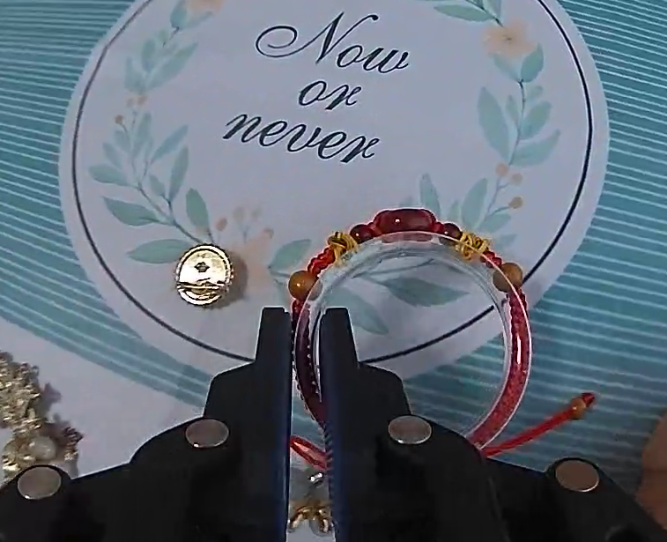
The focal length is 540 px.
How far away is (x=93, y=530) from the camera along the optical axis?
0.07m

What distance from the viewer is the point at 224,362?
0.501 feet

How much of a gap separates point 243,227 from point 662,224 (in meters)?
0.13

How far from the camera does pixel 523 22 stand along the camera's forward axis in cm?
17.7

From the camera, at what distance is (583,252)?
149mm

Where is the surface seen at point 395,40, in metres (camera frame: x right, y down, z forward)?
(0.023, -0.081, 0.180)

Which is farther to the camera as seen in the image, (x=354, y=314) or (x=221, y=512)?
(x=354, y=314)

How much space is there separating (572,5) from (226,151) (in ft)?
0.47

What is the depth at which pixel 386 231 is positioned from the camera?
0.13 metres

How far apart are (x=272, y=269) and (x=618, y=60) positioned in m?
0.14

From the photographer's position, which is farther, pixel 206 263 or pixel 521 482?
pixel 206 263

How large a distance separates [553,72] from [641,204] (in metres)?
0.06

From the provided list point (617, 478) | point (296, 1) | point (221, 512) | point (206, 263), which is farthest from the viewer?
point (296, 1)

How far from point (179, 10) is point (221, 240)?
10.8cm

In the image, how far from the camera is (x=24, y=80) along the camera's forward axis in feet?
0.65

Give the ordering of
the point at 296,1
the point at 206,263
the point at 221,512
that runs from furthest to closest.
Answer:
the point at 296,1 → the point at 206,263 → the point at 221,512

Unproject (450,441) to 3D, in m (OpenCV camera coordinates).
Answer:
(0.018, 0.027, 0.081)

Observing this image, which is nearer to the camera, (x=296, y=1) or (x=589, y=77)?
(x=589, y=77)

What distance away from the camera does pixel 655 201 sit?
0.15 metres

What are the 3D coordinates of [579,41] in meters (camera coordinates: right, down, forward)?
(0.093, -0.081, 0.172)

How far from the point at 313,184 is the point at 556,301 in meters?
0.08

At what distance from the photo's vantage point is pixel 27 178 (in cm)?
18.2

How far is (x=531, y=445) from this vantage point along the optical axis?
5.34 inches
